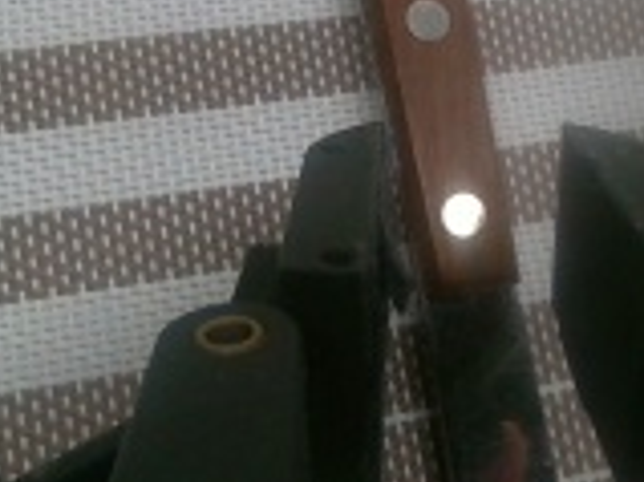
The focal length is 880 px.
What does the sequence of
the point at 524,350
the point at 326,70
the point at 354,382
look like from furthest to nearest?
the point at 326,70 → the point at 524,350 → the point at 354,382

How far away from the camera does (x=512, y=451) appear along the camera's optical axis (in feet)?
0.344

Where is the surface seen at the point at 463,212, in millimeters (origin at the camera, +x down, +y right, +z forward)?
(-3, 17, 105)

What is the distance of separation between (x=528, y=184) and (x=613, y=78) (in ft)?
0.071

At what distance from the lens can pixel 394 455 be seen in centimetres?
11.3

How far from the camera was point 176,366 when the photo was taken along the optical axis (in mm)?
68

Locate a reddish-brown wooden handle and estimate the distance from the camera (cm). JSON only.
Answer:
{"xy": [431, 66], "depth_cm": 10.7}

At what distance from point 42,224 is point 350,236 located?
2.27 inches

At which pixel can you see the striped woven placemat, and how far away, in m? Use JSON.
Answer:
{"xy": [30, 46], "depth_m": 0.124}

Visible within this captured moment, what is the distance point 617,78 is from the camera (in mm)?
130

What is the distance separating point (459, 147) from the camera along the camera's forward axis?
0.348 feet

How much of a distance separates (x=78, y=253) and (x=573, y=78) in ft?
0.247

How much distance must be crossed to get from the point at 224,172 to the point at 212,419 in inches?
2.58

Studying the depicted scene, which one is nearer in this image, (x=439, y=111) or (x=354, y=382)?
(x=354, y=382)

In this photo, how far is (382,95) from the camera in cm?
12.7

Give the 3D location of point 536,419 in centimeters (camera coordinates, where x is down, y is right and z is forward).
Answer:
(2.1, 2.6, 10.6)

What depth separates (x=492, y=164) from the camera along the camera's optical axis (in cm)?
10.6

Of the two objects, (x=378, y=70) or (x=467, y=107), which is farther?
(x=378, y=70)

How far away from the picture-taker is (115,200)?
0.122m
